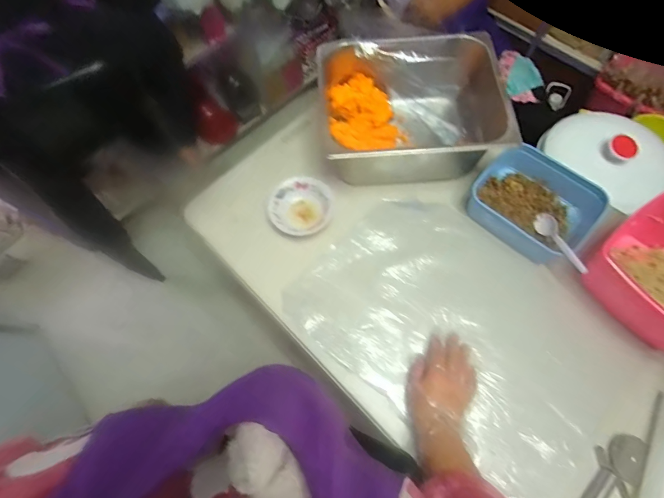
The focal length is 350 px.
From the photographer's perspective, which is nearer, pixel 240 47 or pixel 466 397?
pixel 466 397

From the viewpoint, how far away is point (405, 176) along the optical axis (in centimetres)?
65.3

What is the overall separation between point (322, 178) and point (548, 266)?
0.46 metres

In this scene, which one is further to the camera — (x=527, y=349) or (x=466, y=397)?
(x=527, y=349)

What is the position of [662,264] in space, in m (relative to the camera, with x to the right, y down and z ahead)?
(0.557, 0.026, 0.587)

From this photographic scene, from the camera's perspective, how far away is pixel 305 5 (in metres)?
1.53

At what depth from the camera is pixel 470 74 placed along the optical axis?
65.5cm

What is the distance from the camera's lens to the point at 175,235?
1.42 metres

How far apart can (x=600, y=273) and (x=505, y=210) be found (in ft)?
0.59

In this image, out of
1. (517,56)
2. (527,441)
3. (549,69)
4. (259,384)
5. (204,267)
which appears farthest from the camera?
(204,267)

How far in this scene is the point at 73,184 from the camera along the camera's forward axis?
1.18 metres

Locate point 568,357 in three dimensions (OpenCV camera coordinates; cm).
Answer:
(38.7, 17.7, 56.7)

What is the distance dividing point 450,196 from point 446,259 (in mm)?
127

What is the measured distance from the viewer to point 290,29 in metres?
1.58

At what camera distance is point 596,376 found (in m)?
0.54

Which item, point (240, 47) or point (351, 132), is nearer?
point (351, 132)

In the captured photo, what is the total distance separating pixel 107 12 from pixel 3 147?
471 millimetres

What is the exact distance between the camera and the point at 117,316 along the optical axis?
1385 millimetres

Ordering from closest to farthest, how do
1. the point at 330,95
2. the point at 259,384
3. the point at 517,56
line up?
the point at 259,384 → the point at 330,95 → the point at 517,56

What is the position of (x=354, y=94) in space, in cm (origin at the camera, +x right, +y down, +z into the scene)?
(4.4, -30.5, 68.7)

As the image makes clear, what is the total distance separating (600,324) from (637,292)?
0.263ft

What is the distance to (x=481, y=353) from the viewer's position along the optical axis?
0.57 metres

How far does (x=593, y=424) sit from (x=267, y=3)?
1727mm
